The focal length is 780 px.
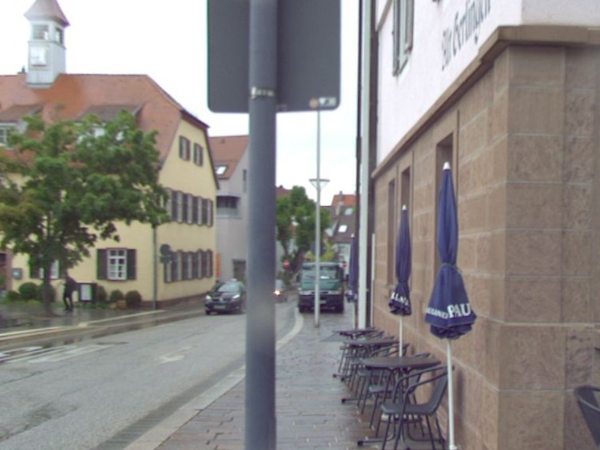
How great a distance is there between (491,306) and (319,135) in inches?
784

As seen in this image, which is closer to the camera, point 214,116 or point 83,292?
point 214,116

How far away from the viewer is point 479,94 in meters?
5.89

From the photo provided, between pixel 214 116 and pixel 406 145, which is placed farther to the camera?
pixel 406 145

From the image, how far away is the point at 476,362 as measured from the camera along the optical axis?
5.38 meters

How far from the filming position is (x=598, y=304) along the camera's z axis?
15.6ft

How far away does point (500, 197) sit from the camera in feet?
16.3

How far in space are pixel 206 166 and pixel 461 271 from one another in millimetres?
43254

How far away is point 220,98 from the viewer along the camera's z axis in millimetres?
3438

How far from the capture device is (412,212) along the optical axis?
1000cm

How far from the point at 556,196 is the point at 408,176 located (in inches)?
192

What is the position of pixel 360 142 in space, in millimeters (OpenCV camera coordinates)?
(1308, -1696, 16829)

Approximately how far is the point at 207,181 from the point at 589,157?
44689 millimetres

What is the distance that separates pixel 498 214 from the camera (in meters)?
5.07

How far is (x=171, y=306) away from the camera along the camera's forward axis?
1607 inches

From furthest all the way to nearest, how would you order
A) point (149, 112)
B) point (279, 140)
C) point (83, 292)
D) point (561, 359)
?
1. point (149, 112)
2. point (83, 292)
3. point (561, 359)
4. point (279, 140)

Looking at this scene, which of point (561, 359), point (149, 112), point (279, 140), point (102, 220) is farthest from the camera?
point (149, 112)

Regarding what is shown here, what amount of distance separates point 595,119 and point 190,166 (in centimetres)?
4119

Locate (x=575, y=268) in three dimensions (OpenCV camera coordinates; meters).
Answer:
(1.71, 0.26, 4.79)

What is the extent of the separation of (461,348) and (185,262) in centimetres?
3855

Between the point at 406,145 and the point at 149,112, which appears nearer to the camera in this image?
the point at 406,145

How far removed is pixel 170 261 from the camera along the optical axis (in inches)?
1619

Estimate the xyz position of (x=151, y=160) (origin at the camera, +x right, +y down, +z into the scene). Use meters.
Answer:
(-6.10, -2.59, 33.03)
